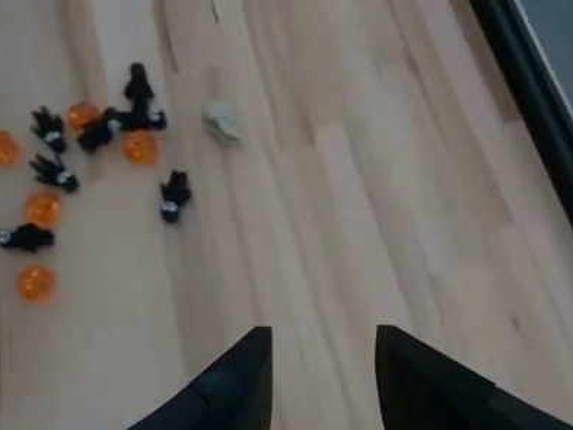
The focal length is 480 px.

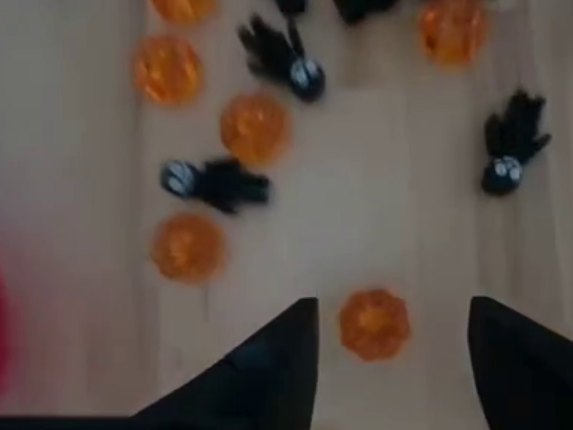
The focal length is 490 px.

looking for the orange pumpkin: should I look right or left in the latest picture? right
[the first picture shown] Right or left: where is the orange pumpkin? left
